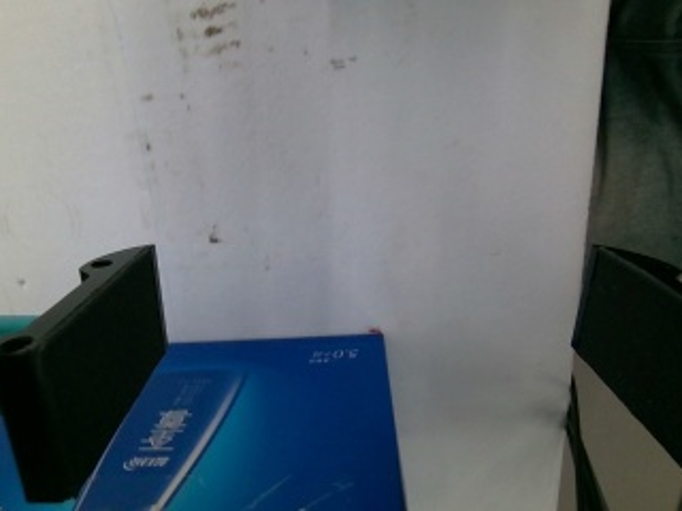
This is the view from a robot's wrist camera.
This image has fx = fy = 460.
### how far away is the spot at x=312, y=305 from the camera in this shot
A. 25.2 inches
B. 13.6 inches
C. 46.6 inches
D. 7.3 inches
B

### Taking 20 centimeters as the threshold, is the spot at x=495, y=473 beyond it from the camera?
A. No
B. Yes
B

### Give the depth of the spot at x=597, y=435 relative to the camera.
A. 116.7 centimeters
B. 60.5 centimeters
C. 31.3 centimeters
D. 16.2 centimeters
A

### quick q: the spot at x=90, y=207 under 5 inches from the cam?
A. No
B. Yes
A

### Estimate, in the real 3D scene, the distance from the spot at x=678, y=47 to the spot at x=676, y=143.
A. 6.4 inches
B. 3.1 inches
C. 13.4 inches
B

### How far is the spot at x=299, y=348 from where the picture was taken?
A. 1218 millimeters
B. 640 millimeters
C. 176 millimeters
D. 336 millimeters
D

